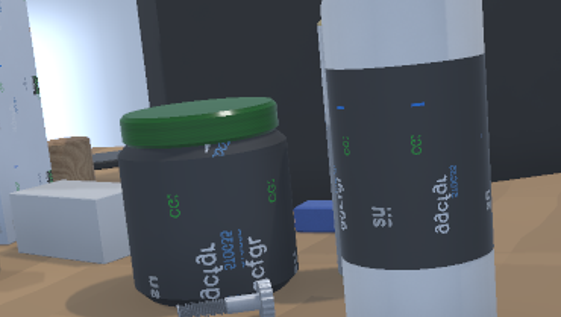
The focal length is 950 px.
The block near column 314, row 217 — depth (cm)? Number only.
59.7
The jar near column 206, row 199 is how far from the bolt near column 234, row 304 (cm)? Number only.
5.3
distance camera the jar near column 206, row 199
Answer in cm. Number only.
45.1
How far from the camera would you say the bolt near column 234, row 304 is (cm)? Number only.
42.9
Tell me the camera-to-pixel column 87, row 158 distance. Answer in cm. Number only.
74.6
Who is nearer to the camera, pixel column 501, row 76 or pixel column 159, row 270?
pixel column 159, row 270
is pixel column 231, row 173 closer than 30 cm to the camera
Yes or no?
No.
